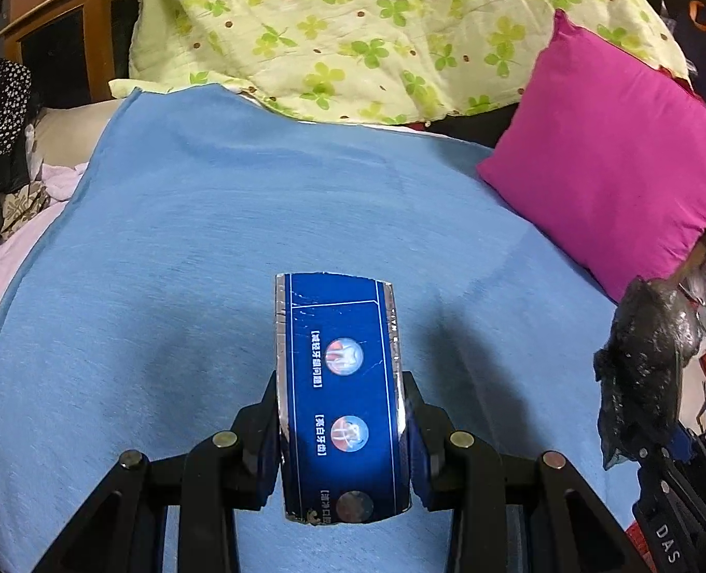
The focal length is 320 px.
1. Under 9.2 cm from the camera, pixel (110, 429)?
no
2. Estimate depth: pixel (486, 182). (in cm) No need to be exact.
53
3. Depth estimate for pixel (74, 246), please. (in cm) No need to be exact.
29
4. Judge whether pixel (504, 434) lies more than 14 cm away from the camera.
yes
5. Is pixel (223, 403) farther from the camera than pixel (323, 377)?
yes
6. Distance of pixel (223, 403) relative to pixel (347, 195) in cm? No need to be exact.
30
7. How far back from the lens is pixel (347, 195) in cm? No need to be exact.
41
